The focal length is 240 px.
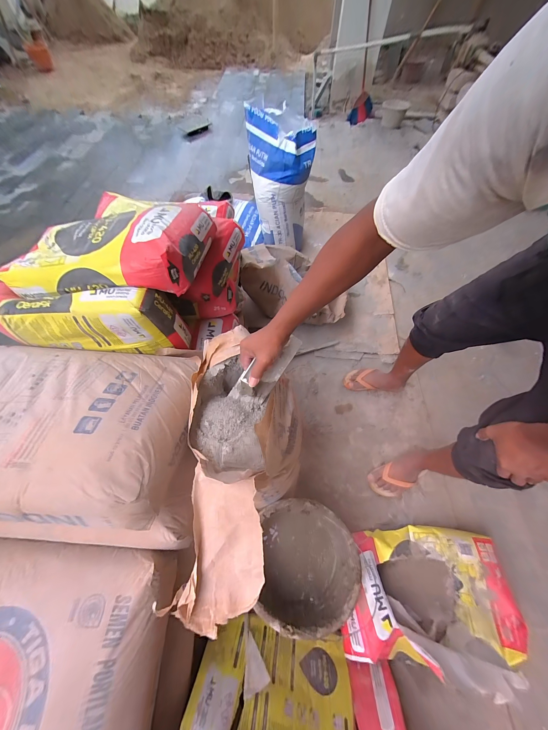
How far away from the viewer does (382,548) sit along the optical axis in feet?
2.260

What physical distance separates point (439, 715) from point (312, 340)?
1134 millimetres

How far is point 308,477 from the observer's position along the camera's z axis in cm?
87.4

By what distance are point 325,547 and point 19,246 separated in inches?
88.91

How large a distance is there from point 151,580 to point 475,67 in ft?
10.394

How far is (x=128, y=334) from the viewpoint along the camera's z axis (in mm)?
553

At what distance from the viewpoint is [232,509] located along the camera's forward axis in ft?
1.105

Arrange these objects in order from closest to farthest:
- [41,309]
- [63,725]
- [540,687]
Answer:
[63,725] < [41,309] < [540,687]

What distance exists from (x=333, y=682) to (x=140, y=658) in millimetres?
488

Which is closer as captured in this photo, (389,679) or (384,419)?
(389,679)

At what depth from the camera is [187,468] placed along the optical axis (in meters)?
0.537

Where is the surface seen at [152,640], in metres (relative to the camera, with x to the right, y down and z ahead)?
(-0.210, 0.475, 0.415)

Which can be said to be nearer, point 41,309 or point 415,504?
point 41,309

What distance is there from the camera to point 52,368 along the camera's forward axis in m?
0.516

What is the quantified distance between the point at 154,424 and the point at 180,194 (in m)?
1.982

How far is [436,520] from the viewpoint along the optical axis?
30.93 inches

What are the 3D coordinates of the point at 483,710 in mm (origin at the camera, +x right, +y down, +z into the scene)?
(533, 881, 613)

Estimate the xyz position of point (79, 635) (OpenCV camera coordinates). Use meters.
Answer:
(-0.310, 0.433, 0.385)

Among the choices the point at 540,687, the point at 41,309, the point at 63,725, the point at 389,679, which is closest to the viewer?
the point at 63,725

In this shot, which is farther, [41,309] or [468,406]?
[468,406]

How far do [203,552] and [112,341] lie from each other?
19.12 inches

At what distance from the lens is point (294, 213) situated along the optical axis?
122.6cm

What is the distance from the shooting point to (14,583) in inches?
16.77
